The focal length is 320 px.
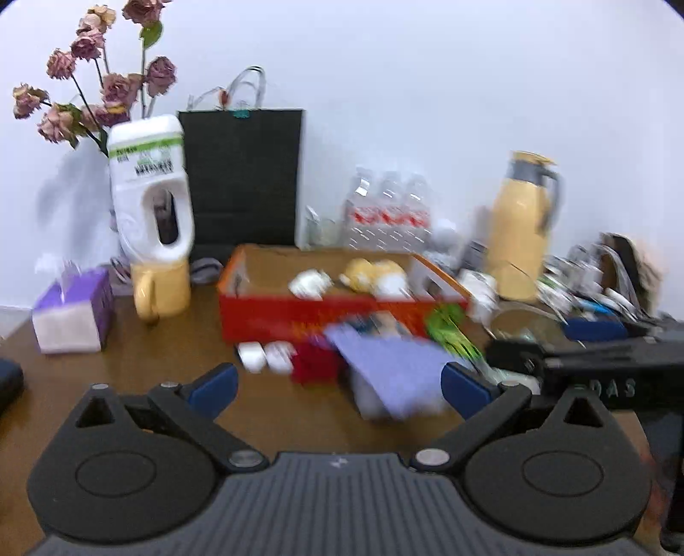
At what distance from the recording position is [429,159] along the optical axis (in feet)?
2.22

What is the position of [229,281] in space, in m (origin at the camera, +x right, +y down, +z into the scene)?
(-0.144, -0.006, 0.398)

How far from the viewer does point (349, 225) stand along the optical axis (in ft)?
2.16

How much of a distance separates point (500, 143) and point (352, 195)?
1.383ft

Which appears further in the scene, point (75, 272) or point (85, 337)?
point (75, 272)

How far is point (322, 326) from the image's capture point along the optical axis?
0.37 meters

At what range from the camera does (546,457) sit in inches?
2.00

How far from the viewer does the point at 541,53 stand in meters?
0.58

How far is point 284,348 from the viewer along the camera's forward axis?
0.36 metres

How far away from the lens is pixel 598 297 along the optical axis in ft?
2.01

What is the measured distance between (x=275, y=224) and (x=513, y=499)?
56.8 centimetres

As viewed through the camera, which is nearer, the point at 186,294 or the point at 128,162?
the point at 128,162

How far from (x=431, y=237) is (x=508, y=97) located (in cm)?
44.4

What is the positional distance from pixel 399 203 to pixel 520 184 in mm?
264

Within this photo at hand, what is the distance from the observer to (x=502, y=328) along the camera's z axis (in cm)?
47.2

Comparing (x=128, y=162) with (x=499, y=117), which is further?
(x=499, y=117)

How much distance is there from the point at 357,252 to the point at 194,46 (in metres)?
0.57

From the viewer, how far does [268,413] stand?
0.27 metres

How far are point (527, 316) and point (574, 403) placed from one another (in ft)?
1.72

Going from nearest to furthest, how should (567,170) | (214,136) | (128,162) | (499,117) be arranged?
(128,162) < (214,136) < (499,117) < (567,170)

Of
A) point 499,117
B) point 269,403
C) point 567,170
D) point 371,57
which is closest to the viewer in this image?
point 269,403

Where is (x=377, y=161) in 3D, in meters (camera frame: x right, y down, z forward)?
(0.081, -0.277, 0.663)

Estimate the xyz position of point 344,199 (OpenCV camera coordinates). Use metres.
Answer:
(0.009, -0.192, 0.687)
